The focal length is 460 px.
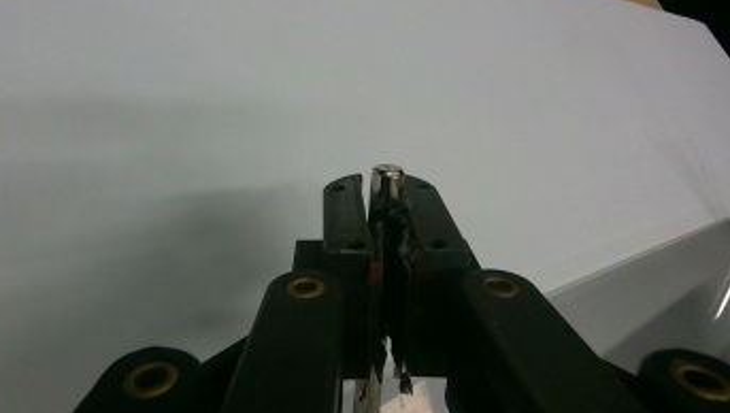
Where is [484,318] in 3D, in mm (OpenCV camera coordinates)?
(17, 16, 66)

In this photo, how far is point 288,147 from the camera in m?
0.147

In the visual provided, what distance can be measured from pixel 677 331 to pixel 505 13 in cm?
18.7

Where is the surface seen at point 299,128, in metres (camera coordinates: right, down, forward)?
(-0.022, -0.026, 0.153)

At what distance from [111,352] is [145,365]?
5.1cm

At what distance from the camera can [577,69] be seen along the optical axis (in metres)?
0.291

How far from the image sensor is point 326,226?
0.088m

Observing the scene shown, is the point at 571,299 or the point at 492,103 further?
the point at 492,103

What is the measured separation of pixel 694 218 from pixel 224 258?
282 millimetres

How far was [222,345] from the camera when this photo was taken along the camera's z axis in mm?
111

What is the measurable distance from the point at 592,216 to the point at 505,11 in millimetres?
131

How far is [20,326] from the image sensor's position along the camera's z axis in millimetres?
90

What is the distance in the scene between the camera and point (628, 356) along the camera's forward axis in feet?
0.635

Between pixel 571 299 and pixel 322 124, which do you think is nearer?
pixel 322 124

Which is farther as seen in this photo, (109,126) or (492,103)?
(492,103)

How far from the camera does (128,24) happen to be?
0.135 m

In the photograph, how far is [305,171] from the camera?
147 millimetres
